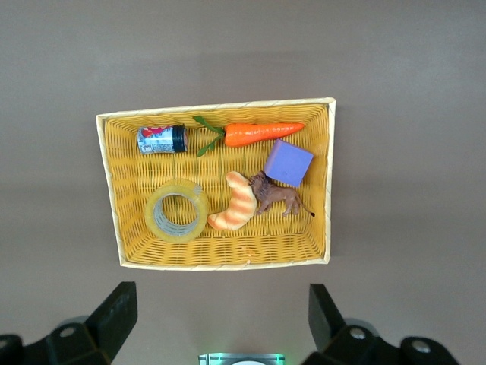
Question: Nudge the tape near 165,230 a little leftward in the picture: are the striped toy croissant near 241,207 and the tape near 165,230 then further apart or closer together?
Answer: further apart

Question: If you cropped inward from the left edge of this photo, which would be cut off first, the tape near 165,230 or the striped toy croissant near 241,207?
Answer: the tape

